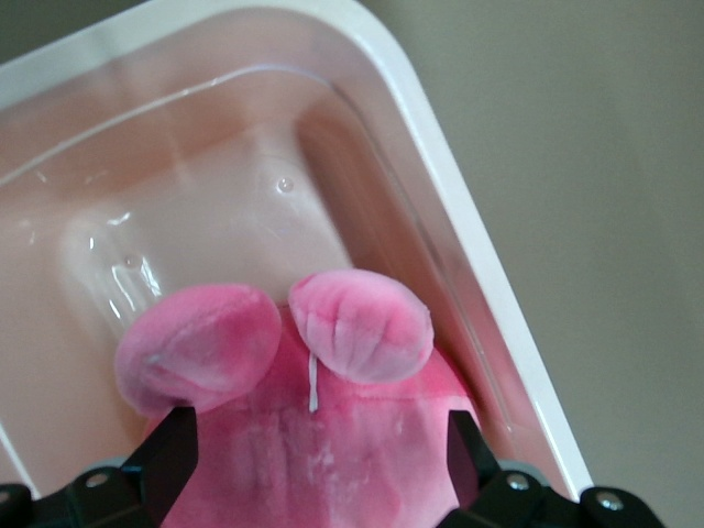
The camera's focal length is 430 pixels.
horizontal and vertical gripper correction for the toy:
left by 0.002 m / up by 0.004 m
